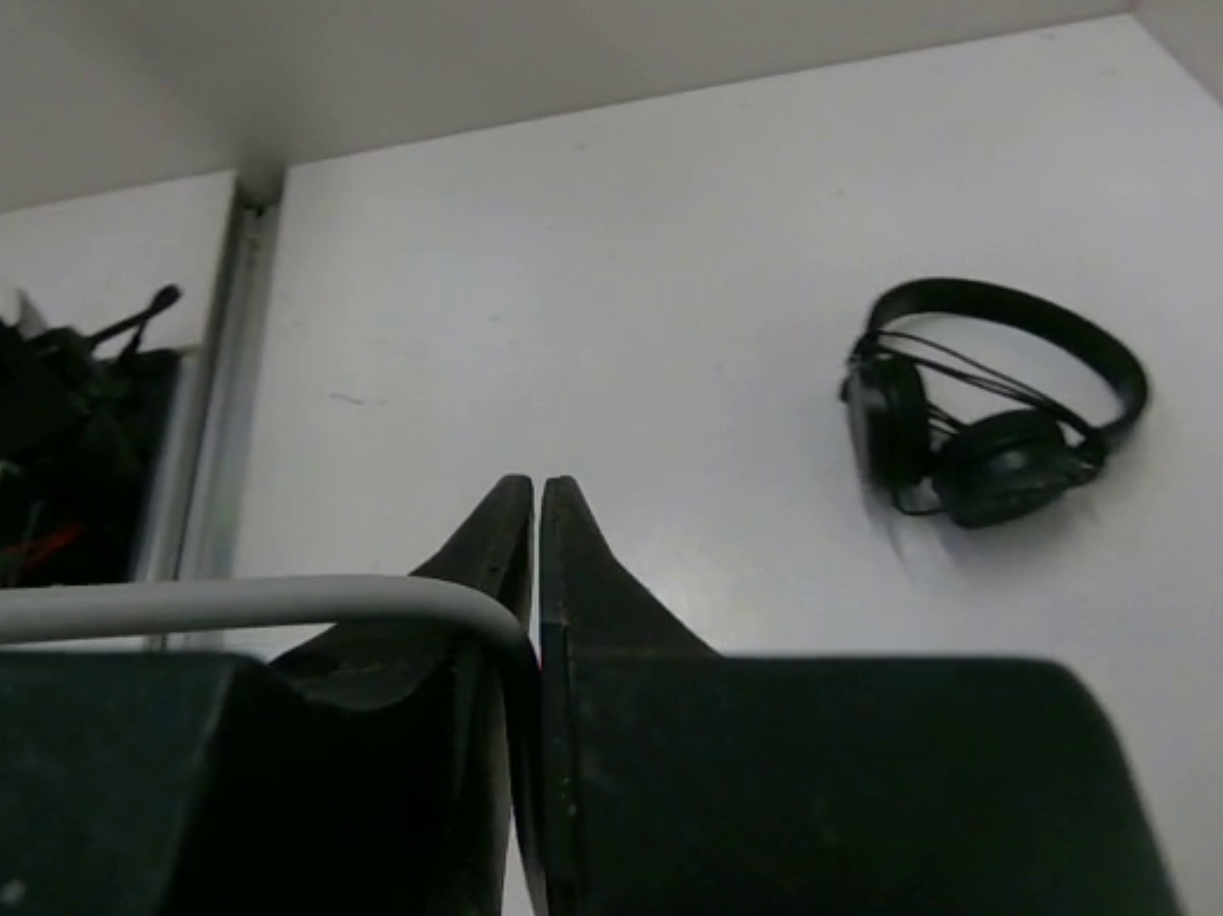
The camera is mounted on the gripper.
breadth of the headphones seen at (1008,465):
14 cm
